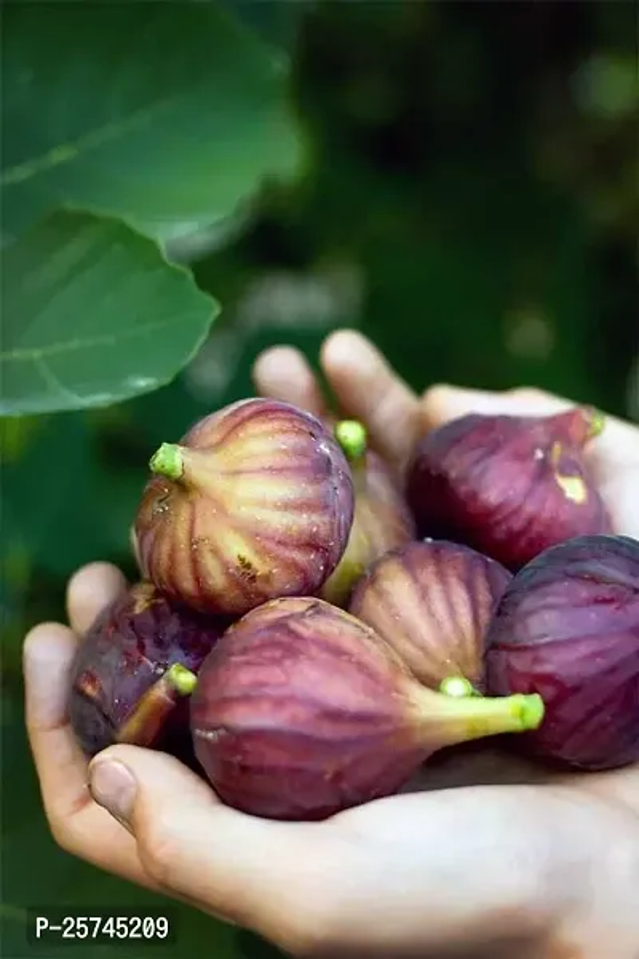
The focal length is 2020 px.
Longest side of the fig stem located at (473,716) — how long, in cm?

Approximately 2.6cm.

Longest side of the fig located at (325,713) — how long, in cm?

Approximately 7.2cm.

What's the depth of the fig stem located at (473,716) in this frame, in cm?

Depth: 42.1cm.

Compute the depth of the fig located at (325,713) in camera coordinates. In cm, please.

About 41.4cm.

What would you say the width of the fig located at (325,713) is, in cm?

Roughly 4.4cm.

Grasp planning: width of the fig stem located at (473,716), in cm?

About 0.9cm, judging by the image.

